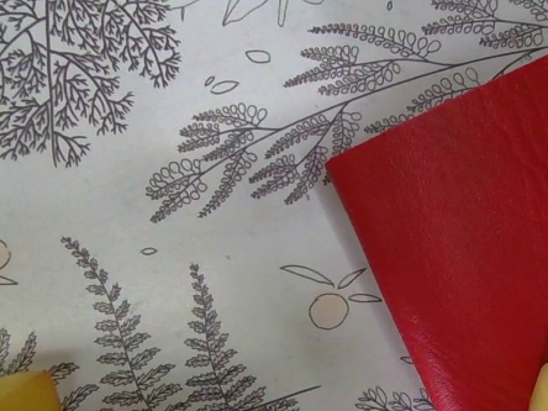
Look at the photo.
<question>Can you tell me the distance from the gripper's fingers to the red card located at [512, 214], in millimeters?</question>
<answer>That's about 55 mm.</answer>
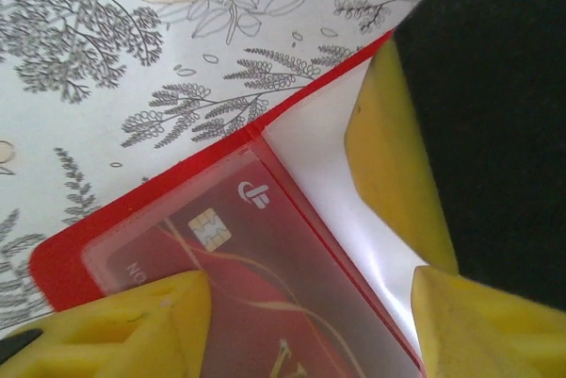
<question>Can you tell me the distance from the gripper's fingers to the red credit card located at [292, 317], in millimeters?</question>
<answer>That's about 22 mm.</answer>
